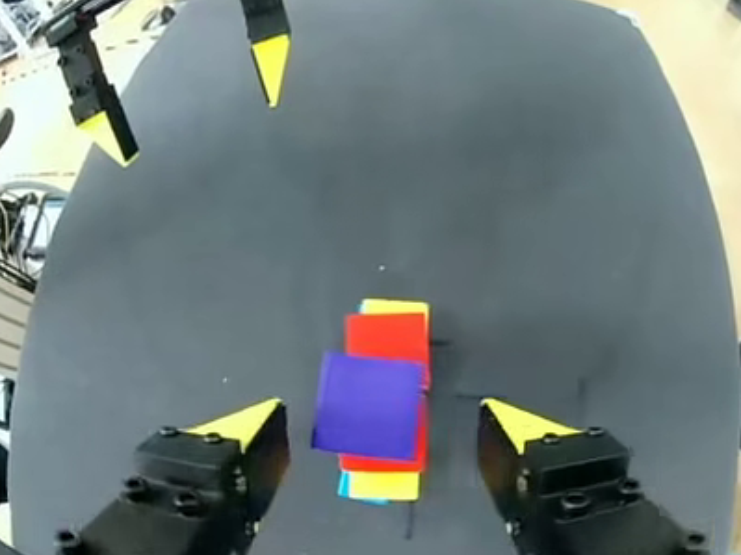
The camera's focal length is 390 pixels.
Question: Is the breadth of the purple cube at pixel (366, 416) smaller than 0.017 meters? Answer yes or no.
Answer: no

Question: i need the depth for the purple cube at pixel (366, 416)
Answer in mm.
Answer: Estimated at 113 millimeters.

